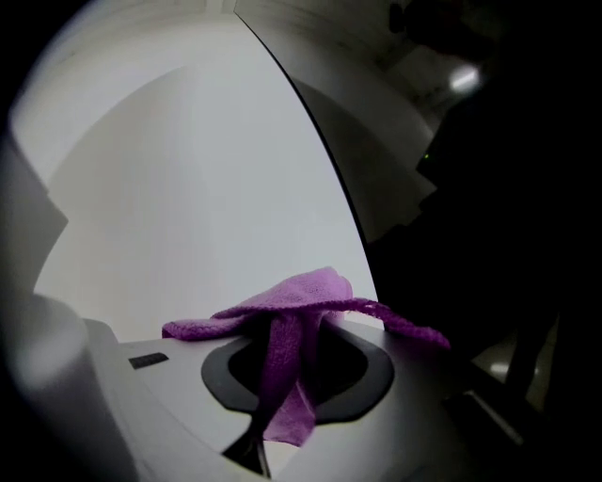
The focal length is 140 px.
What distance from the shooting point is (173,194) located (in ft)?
0.474

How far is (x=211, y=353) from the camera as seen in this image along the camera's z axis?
49mm

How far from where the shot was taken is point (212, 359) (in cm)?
4.5
